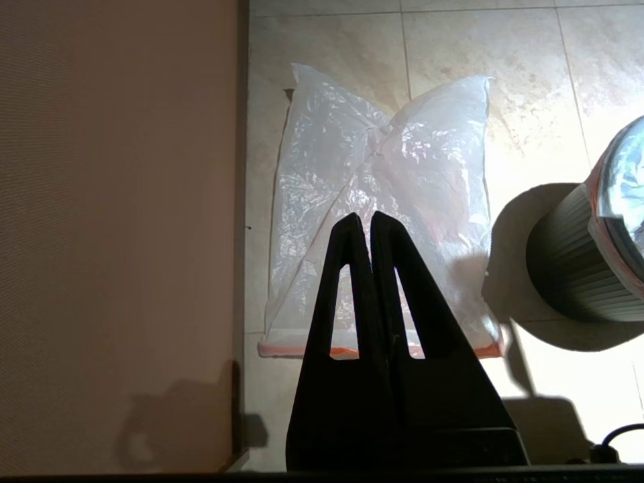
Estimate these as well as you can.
> How much farther off is the spot at (x=559, y=310) than the spot at (x=42, y=387)?
By about 45.8 centimetres.
